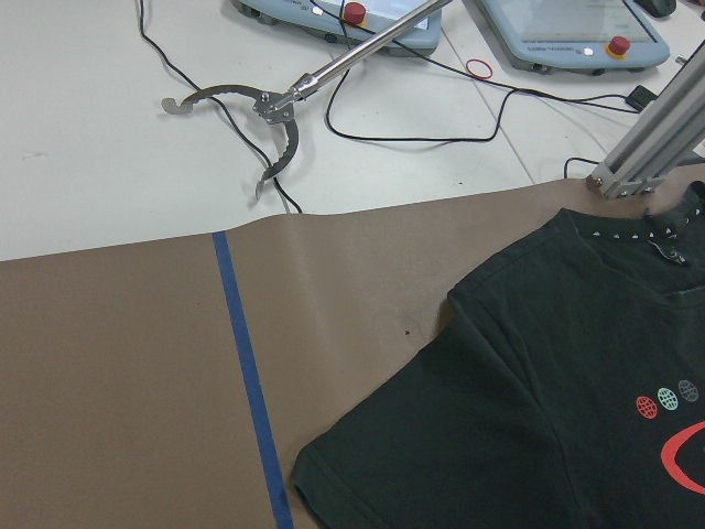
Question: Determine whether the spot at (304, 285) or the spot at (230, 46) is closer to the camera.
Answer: spot at (304, 285)

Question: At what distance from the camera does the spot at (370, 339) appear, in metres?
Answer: 0.380

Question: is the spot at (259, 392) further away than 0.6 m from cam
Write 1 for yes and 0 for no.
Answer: 0

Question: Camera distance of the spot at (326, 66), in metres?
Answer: 0.636

